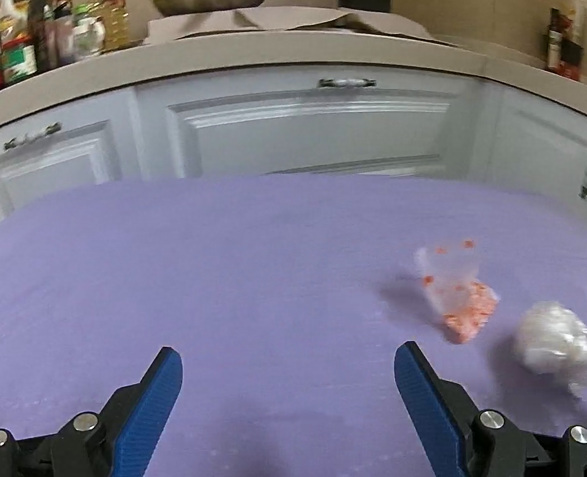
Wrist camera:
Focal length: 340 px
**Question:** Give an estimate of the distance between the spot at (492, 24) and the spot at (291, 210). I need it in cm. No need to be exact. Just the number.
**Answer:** 92

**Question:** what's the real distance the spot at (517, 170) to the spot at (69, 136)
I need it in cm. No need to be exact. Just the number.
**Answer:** 96

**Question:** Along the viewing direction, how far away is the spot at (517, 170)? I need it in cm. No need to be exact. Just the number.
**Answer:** 71

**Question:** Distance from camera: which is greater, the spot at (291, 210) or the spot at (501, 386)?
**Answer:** spot at (291, 210)

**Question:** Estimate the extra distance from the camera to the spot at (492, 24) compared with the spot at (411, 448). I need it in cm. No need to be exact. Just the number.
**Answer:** 59

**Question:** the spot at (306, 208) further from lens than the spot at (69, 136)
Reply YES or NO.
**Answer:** NO

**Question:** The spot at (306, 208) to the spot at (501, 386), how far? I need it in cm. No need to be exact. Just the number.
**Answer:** 23

